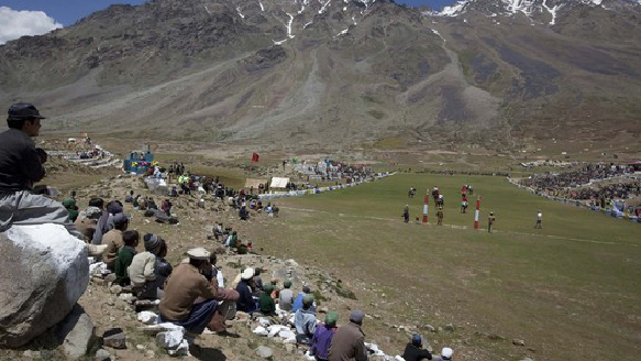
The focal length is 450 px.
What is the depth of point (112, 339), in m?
6.309
